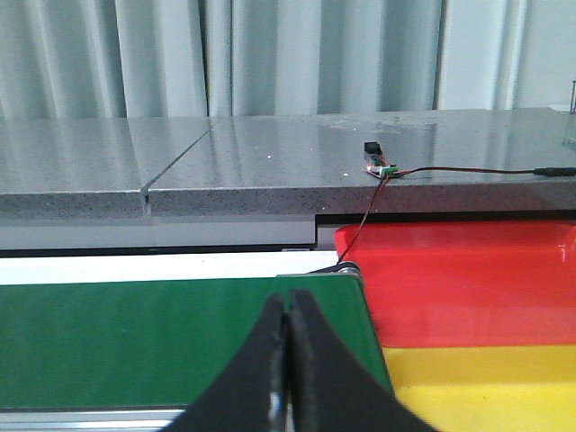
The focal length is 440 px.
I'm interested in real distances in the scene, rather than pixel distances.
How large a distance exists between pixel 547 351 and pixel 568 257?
0.261 meters

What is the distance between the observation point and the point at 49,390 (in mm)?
280

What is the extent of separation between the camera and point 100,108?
1236 millimetres

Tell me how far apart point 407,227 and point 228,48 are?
771mm

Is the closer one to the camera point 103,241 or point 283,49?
point 103,241

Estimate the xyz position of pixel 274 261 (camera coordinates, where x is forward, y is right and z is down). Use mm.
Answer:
(578, -13, 73)

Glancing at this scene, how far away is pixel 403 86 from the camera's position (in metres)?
1.209

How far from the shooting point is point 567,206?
563 millimetres

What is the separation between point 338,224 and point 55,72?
975 mm

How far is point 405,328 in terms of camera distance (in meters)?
0.435

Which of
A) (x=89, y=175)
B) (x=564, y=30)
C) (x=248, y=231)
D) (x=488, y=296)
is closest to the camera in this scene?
(x=488, y=296)

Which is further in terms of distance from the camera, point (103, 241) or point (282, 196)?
point (103, 241)

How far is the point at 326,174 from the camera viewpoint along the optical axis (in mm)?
618

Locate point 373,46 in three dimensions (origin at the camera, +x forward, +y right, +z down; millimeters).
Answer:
(1152, 230, -412)

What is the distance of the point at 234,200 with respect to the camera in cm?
57.5

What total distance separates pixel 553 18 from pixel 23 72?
54.68 inches

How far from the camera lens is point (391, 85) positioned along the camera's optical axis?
1.206m

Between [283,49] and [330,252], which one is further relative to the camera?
[283,49]

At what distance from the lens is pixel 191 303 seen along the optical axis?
0.364 meters

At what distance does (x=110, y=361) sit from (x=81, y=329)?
5.1 cm

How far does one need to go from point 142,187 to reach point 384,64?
0.818 metres

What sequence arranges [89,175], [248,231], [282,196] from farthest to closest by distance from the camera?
[89,175] → [248,231] → [282,196]

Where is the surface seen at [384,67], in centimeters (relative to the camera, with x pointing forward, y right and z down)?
(117.6, 26.4, -36.6)
